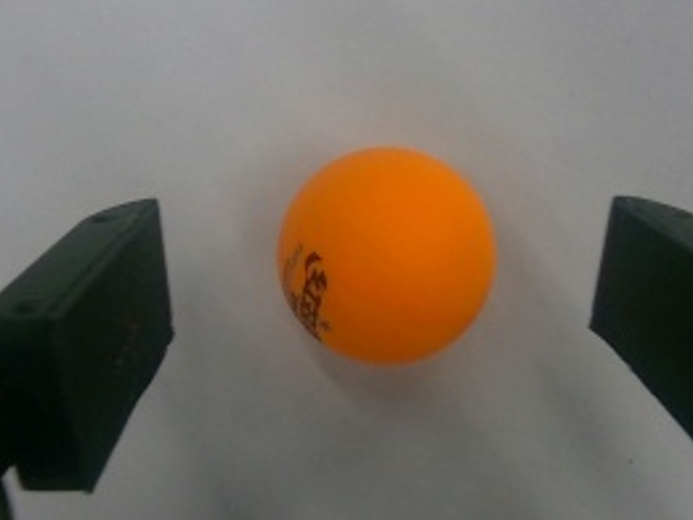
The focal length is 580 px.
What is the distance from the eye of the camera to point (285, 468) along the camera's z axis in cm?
13.0

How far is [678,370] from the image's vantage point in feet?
0.27

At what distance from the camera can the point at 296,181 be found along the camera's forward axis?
0.427 ft

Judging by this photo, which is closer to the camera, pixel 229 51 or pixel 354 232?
pixel 354 232

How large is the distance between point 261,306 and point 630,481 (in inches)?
3.61

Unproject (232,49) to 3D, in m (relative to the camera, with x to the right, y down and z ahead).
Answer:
(-0.026, -0.048, 0.130)

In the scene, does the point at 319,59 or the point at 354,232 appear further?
the point at 319,59

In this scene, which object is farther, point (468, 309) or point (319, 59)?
point (319, 59)

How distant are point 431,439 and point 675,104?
0.10 m

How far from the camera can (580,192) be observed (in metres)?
0.13

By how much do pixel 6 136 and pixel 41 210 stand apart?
1.9 cm

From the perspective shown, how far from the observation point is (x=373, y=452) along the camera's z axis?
0.427ft

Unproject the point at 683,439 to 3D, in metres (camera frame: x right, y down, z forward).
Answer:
(0.076, 0.040, 0.131)

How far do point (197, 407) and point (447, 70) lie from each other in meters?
0.10

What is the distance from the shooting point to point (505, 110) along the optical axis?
0.13 m

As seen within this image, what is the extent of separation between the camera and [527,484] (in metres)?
0.13

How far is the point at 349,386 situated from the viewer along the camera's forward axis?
13.0 cm

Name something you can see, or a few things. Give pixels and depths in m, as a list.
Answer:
- orange ping-pong ball (386,253): 0.093 m
